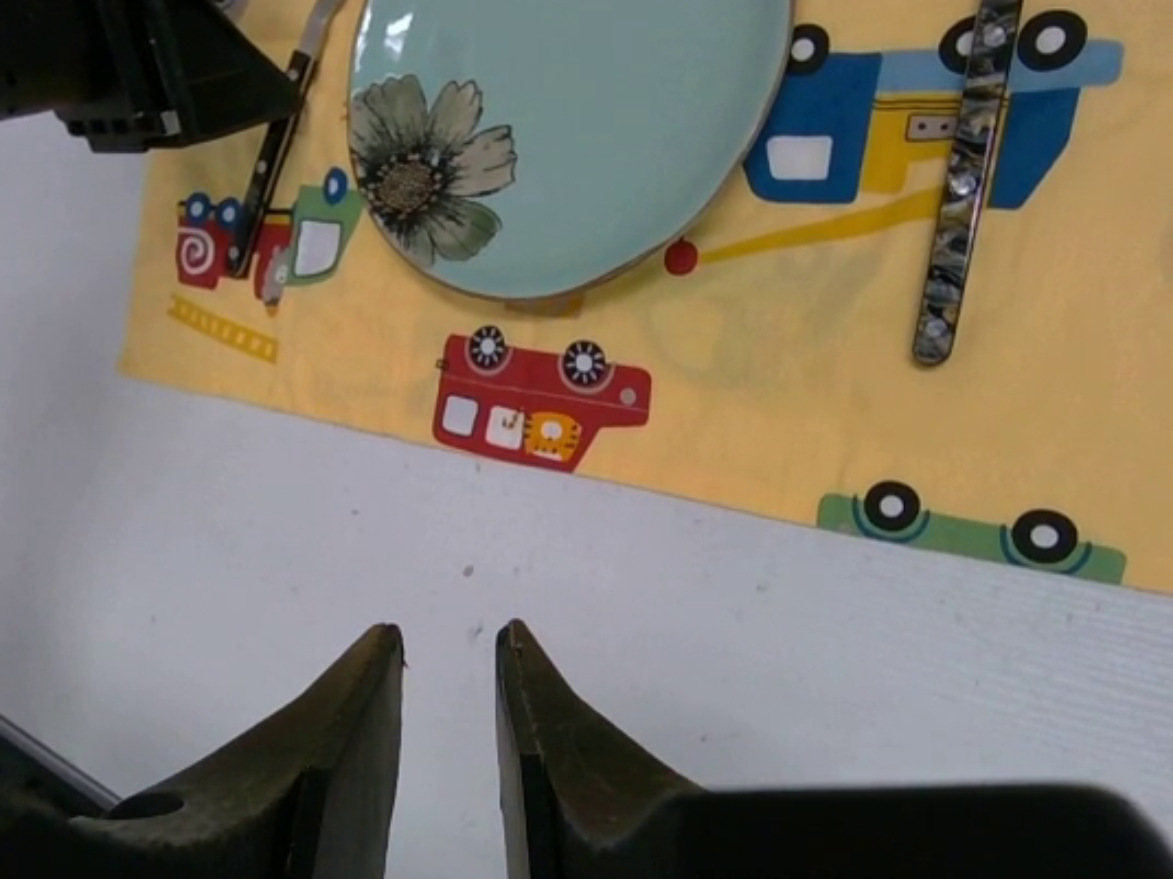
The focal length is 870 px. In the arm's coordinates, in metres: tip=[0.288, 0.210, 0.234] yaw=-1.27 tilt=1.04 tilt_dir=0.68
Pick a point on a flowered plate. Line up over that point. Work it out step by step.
Flowered plate: pixel (540, 137)
Going straight down, the gripper lands at: (761, 602)
Gap right in the picture ~ -0.079 m
Gap up in the picture ~ 0.193 m
Picture right, in the arm's axes = (cos(yaw), sin(yaw)) = (cos(-1.27), sin(-1.27)) = (0.296, -0.955)
Picture up, in the arm's axes = (-sin(yaw), cos(yaw)) = (0.955, 0.296)
Move = gap right * picture right + gap up * picture up = -0.079 * (0.296, -0.955) + 0.193 * (0.955, 0.296) = (0.161, 0.133) m
Goal = tip + move = (0.288, 0.210) + (0.161, 0.133) = (0.449, 0.343) m
Distance to move = sqrt(0.161**2 + 0.133**2) = 0.209 m
Lined up to begin with (within 0.02 m)? 0.209 >= 0.02, so no
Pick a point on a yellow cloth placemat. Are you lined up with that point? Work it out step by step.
Yellow cloth placemat: pixel (764, 389)
Going straight down, the gripper lands at: (761, 602)
Gap right in the picture ~ 0.005 m
Gap up in the picture ~ 0.079 m
Picture right, in the arm's axes = (cos(yaw), sin(yaw)) = (cos(-1.27), sin(-1.27)) = (0.296, -0.955)
Picture up, in the arm's axes = (-sin(yaw), cos(yaw)) = (0.955, 0.296)
Move = gap right * picture right + gap up * picture up = 0.005 * (0.296, -0.955) + 0.079 * (0.955, 0.296) = (0.077, 0.019) m
Goal = tip + move = (0.288, 0.210) + (0.077, 0.019) = (0.365, 0.229) m
Distance to move = sqrt(0.077**2 + 0.019**2) = 0.079 m
Lined up (within 0.02 m)? 0.079 >= 0.02, so no
